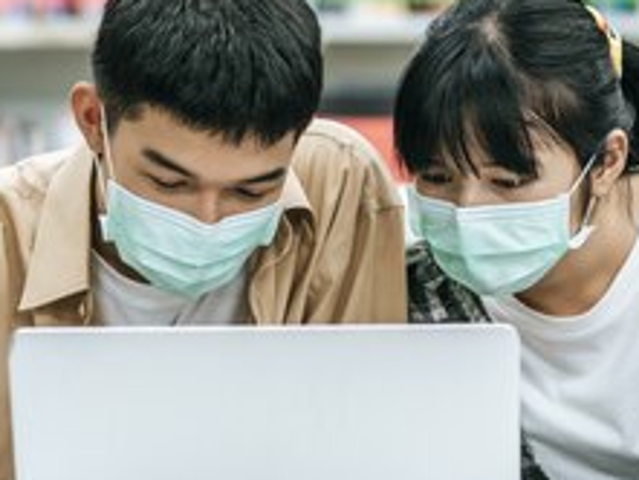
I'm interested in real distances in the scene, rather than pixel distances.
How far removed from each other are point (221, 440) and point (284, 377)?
0.18 ft

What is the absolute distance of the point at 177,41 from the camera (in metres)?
1.86

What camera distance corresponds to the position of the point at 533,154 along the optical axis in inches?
75.8

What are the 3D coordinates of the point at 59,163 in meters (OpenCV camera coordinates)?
(-0.21, -0.06, 2.03)

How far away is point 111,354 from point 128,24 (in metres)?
0.44

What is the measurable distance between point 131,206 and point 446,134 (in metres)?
0.25

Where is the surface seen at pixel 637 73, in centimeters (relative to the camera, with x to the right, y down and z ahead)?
(26, -14, 206)

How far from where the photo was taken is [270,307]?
79.5 inches

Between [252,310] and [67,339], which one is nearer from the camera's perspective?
[67,339]

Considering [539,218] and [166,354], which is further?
[539,218]

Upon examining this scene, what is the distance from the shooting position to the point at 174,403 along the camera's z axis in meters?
1.51

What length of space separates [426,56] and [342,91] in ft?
7.78

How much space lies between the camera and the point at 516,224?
1904mm

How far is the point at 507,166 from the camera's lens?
192 cm

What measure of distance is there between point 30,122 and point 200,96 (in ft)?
18.2

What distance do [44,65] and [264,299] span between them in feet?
18.5

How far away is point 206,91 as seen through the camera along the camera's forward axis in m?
1.84

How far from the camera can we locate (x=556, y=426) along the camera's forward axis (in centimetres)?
202

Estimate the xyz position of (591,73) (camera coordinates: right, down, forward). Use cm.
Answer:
(21, -13, 196)

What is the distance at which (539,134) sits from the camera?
6.37 feet
